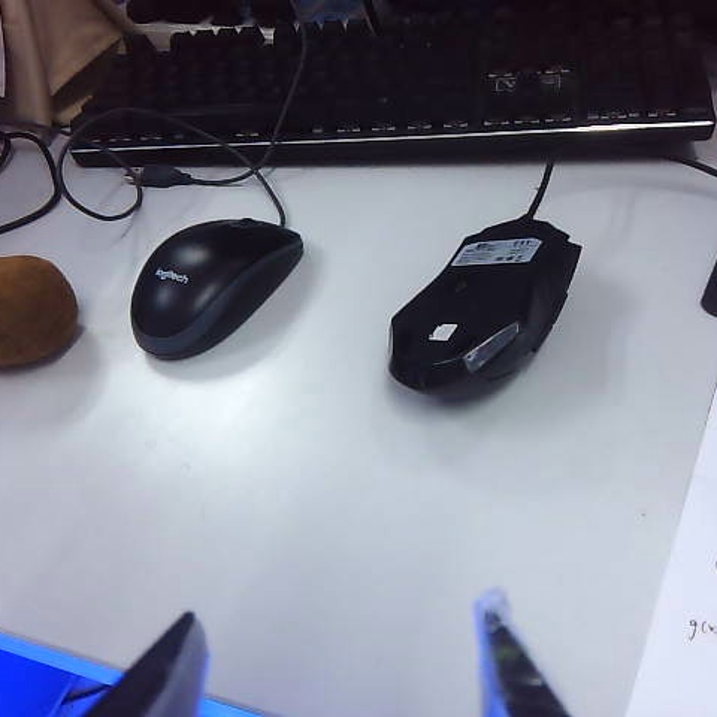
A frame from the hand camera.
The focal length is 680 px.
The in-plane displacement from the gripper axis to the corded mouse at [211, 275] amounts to 9.3 centimetres left and 6.2 centimetres down.
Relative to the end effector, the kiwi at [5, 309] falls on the left.
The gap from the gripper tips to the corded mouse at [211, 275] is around 27.2 centimetres.
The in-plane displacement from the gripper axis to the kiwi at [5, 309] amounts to 18.5 centimetres left and 6.8 centimetres down.
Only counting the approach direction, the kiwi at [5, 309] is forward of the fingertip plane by 22.1 centimetres.
